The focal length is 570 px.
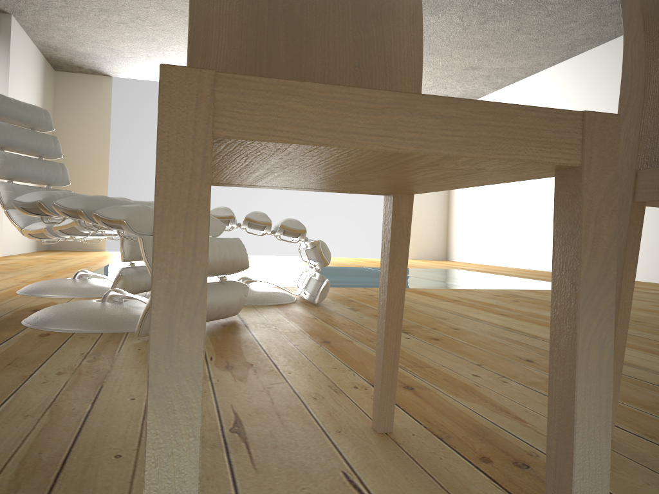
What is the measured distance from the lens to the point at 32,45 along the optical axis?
659 cm

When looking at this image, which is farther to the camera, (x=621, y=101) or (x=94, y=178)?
(x=94, y=178)

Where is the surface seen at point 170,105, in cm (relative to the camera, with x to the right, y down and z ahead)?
(-12, -9, 41)

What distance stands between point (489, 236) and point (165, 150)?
7997 millimetres

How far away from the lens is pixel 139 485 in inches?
27.8

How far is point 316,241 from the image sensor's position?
256cm

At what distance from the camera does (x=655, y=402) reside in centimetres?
117

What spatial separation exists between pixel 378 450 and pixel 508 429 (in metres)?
0.26

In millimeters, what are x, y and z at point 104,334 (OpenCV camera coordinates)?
(-672, 314, 1705)

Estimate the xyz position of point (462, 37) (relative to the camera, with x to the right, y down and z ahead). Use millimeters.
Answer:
(1389, -2011, 5964)

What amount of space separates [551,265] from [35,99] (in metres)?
6.43

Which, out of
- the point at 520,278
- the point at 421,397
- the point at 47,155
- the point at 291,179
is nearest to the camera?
the point at 291,179

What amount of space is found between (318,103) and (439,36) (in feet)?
19.6

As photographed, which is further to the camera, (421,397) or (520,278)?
(520,278)

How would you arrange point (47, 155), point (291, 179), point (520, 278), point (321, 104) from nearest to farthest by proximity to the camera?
point (321, 104), point (291, 179), point (47, 155), point (520, 278)

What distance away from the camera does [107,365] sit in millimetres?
1321

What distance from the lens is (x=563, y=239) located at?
0.53 m

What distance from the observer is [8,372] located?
4.02ft

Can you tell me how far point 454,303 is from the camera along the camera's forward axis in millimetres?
2914

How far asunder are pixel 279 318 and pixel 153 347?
1.79 meters

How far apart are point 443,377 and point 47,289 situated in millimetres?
2010

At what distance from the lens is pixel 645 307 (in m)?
3.06
